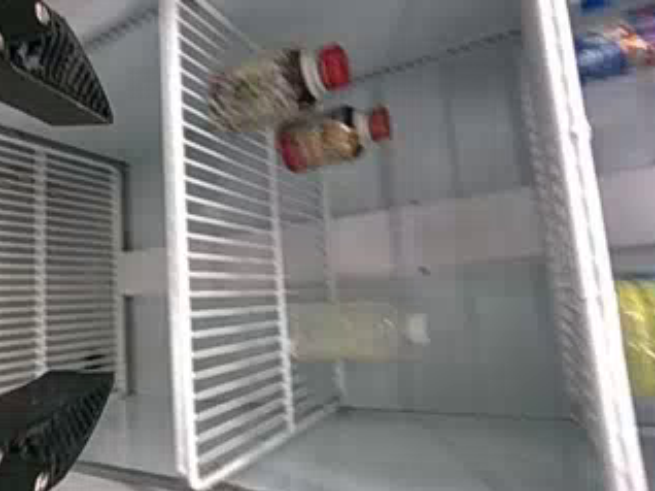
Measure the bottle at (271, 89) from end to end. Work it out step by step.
True size ≈ 13.2 cm
Edge pixels: (211, 111), (346, 62)
Apparent size = √((346 − 211)² + (111 − 62)²) = 144 px
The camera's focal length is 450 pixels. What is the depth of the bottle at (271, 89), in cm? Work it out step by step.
Distance = focal length × true size ÷ apparent size = 450 × 13.2 ÷ 144 = 41.2 cm
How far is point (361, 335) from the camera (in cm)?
47.0
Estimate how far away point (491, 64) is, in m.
0.590
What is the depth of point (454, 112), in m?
0.611
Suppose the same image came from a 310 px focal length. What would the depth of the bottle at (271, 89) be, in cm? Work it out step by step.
Distance = focal length × true size ÷ apparent size = 310 × 13.2 ÷ 144 = 28.4 cm
